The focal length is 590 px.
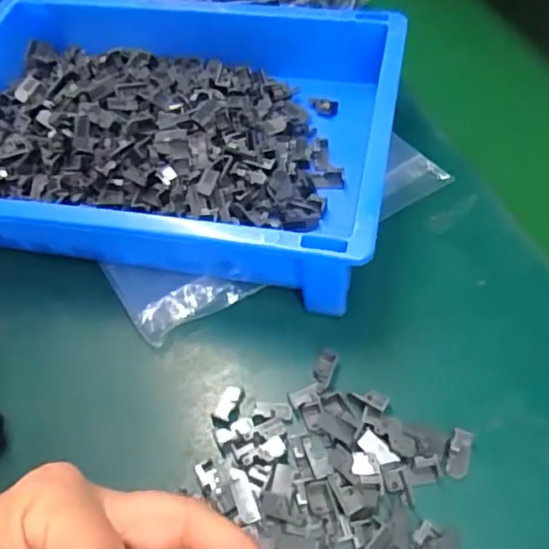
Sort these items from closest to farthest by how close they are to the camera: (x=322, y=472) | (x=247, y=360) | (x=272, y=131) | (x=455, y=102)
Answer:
(x=322, y=472) < (x=247, y=360) < (x=272, y=131) < (x=455, y=102)

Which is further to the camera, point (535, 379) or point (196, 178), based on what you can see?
point (196, 178)

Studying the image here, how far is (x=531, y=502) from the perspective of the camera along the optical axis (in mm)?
295

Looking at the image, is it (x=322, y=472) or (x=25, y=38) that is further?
(x=25, y=38)

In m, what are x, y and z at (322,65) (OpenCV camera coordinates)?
(0.036, -0.160, 0.439)

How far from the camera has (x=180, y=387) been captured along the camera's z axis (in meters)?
0.334

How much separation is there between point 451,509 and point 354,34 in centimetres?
30.4

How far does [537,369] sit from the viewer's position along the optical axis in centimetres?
32.6

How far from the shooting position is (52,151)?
0.396 m

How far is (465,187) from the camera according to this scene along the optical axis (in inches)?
15.71

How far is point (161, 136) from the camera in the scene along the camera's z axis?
1.240 feet

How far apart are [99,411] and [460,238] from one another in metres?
0.241

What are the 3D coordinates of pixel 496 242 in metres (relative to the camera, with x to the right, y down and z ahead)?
(0.141, -0.022, 0.380)

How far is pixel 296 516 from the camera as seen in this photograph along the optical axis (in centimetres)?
28.8

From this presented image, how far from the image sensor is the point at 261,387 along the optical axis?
33.3 cm

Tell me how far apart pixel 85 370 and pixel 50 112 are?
186mm

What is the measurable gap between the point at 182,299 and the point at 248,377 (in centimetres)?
6.2

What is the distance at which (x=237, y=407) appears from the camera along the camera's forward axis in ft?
1.058

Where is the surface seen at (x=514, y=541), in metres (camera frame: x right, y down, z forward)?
(0.112, 0.123, 0.289)

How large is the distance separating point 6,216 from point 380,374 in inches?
8.95

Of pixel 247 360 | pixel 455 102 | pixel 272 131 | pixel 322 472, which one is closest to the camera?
pixel 322 472

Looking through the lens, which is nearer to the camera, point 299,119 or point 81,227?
point 81,227

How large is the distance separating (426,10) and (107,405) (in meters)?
0.452
